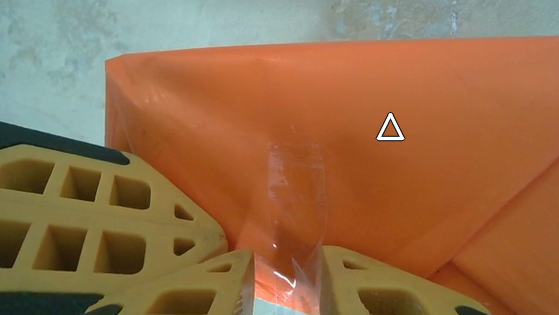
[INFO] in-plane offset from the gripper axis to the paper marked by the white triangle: Right by 0.02 m; up by 0.04 m.
